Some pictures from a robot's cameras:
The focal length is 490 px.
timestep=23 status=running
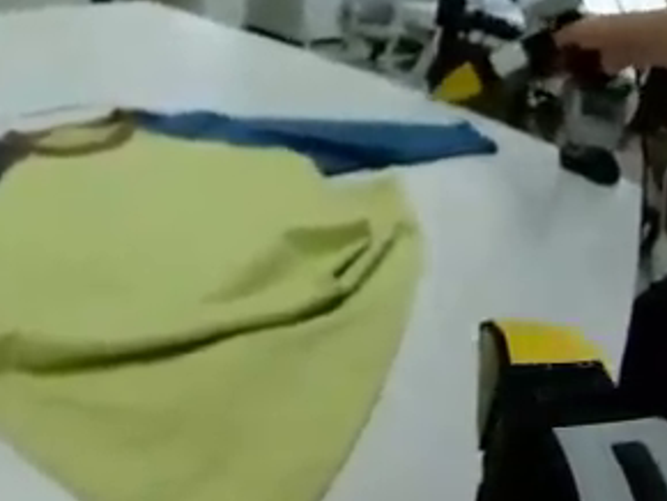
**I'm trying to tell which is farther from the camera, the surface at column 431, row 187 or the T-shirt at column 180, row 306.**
The surface at column 431, row 187.

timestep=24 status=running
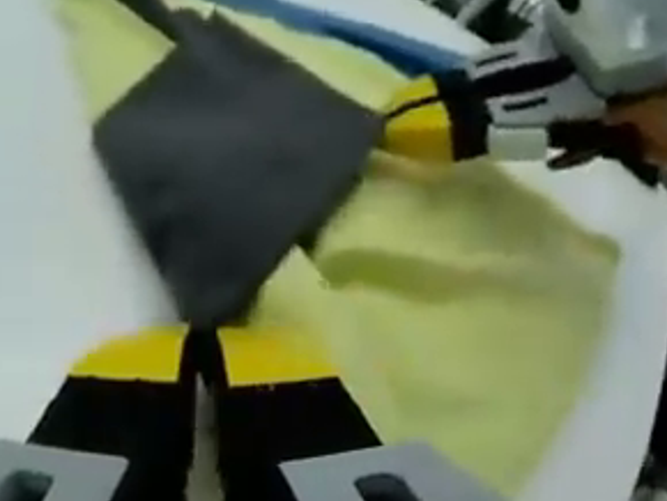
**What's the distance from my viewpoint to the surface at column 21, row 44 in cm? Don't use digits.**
Twenty-one centimetres.

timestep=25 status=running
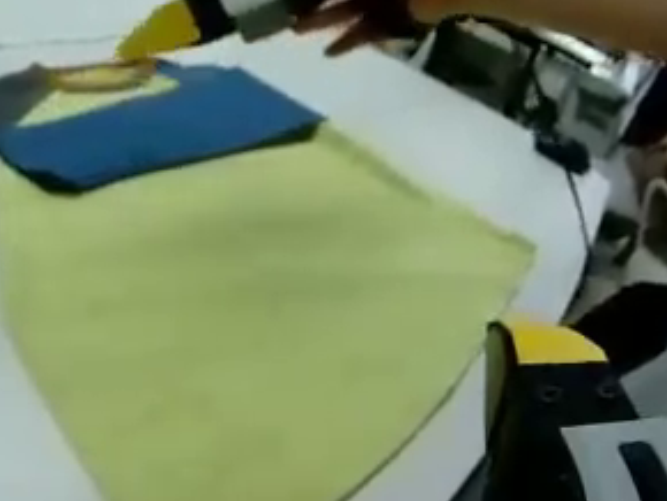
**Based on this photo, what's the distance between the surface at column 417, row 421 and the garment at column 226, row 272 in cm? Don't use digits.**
Fourteen centimetres.

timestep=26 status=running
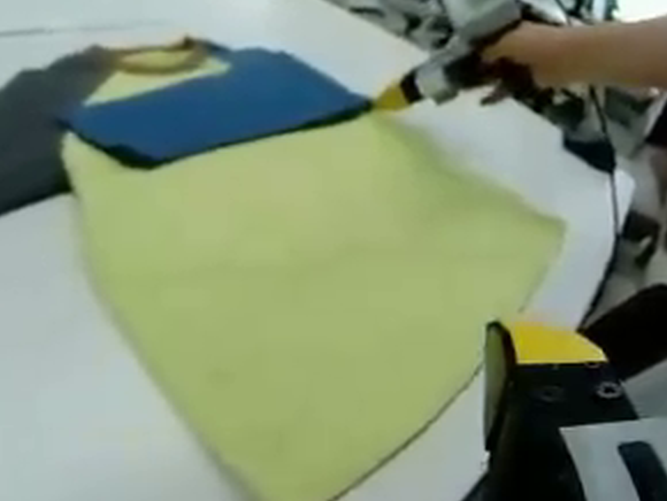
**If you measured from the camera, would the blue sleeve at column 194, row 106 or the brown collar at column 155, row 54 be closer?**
The blue sleeve.

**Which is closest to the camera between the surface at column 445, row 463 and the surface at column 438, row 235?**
The surface at column 445, row 463.

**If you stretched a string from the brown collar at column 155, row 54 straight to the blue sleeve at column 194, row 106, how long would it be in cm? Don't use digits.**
Twelve centimetres.

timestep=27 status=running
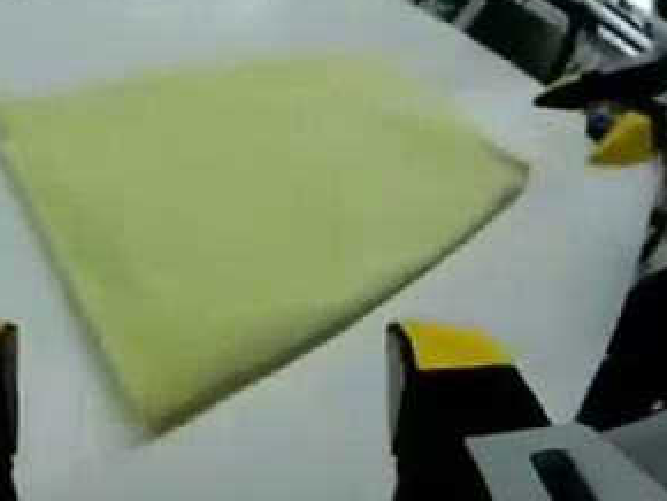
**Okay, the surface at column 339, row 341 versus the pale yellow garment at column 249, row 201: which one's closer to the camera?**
The surface at column 339, row 341.

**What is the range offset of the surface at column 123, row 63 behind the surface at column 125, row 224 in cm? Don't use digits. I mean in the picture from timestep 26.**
Fifteen centimetres.

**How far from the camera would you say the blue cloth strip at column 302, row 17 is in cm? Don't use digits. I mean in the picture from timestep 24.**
Thirty-eight centimetres.

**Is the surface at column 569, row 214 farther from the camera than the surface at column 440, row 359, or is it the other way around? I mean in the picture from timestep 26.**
The surface at column 569, row 214.

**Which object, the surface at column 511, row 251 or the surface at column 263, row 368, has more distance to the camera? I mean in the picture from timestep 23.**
The surface at column 511, row 251.

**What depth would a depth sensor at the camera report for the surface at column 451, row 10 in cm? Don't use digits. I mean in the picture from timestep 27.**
Two hundred forty centimetres.

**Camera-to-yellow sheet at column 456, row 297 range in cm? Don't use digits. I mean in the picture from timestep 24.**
Twenty-two centimetres.

